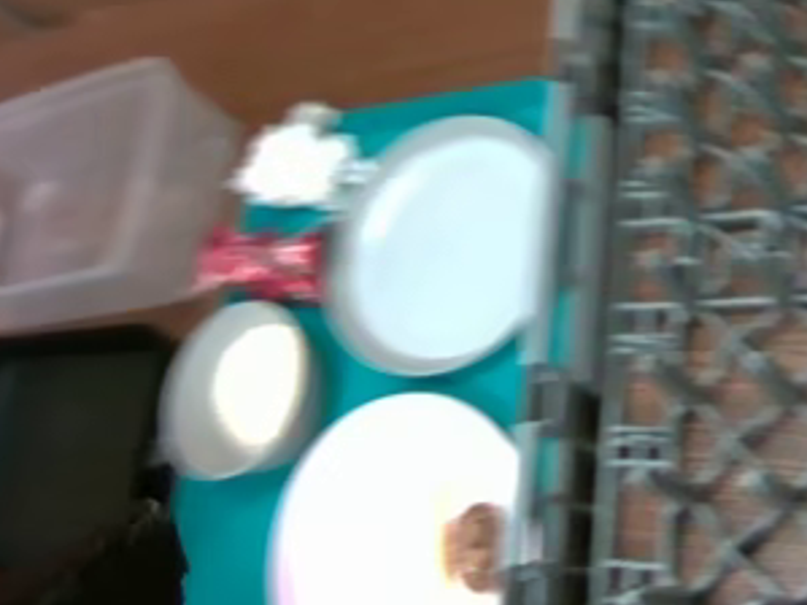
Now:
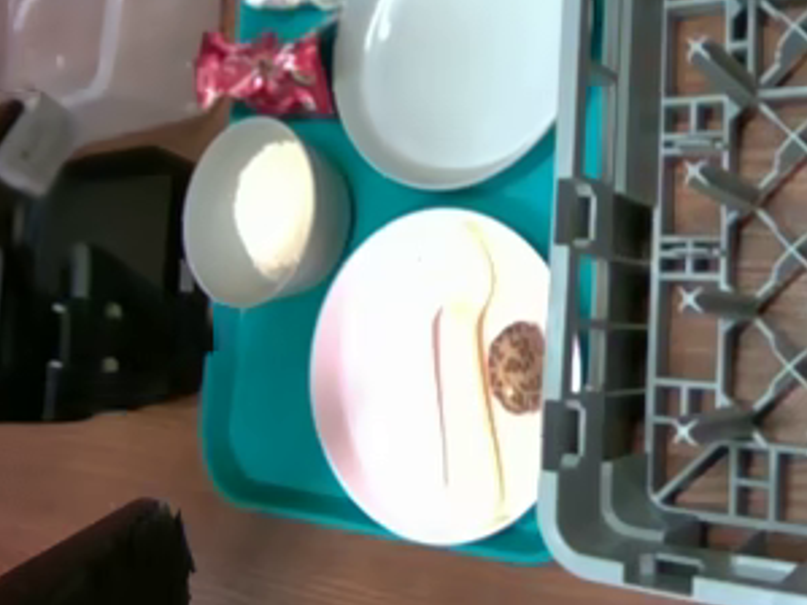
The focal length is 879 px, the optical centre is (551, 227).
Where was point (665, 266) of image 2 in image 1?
[616, 453]
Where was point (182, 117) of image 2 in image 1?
[179, 298]
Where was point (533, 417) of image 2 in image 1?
[491, 593]
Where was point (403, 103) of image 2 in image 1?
[387, 297]
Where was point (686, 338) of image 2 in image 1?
[633, 523]
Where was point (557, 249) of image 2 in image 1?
[526, 427]
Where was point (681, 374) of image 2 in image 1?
[628, 556]
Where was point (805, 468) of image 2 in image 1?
out of view
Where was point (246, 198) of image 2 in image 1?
[227, 377]
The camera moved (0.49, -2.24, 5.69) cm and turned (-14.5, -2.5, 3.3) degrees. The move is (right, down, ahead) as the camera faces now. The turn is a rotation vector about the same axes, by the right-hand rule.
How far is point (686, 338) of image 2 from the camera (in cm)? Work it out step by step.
Match in image 1: (633, 523)
Lens distortion: small
Corrected for the turn = (633, 523) rotated by (14.5, 2.5, -3.3) degrees = (677, 285)
Shift in y = 285 - 338 = -53 px
Pixels from centre = 285 - 227 = 58 px
Depth = (focal length × move down - pixels from centre × move ahead) / shift = (879 × (-2.24) - 58 × 5.69) / (-53) = (-1968.96 - 330.02) / (-53) = -2298.98 / (-53) = 43.4 cm
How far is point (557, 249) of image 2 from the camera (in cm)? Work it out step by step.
Match in image 1: (526, 427)
Lens distortion: small
Corrected for the turn = (526, 427) rotated by (14.5, 2.5, -3.3) degrees = (570, 201)
Shift in y = 201 - 249 = -48 px
Pixels from centre = 201 - 227 = -26 px
Depth = (focal length × move down - pixels from centre × move ahead) / shift = (879 × (-2.24) - (-26) × 5.69) / (-48) = (-1968.96 - (-147.94)) / (-48) = -1821.02 / (-48) = 37.9 cm
